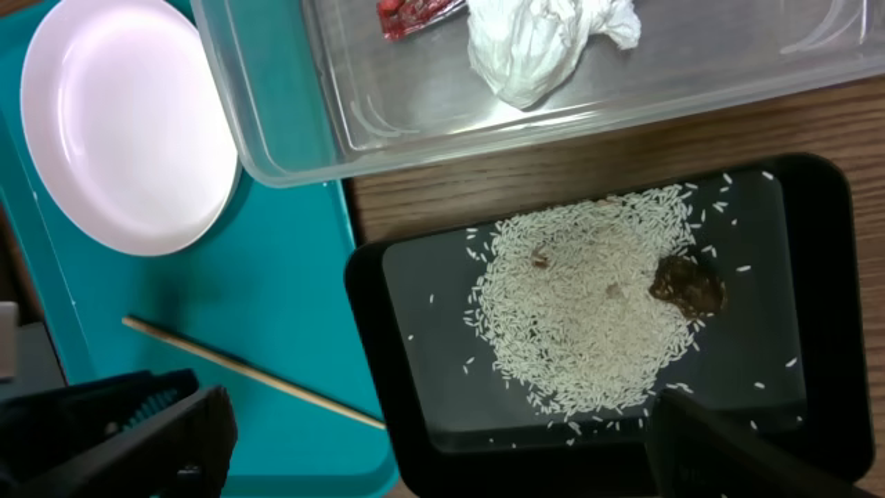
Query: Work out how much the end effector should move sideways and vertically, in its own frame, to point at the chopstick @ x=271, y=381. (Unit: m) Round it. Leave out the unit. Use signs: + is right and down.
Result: (-0.14, 0.18)
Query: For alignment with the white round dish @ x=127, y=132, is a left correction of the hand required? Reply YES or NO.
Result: YES
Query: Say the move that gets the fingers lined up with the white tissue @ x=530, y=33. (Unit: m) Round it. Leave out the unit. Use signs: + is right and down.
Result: (0.04, -0.08)
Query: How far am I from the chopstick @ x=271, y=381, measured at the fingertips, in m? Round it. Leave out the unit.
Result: 0.31
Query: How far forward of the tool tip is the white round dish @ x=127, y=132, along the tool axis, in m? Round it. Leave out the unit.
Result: 0.27
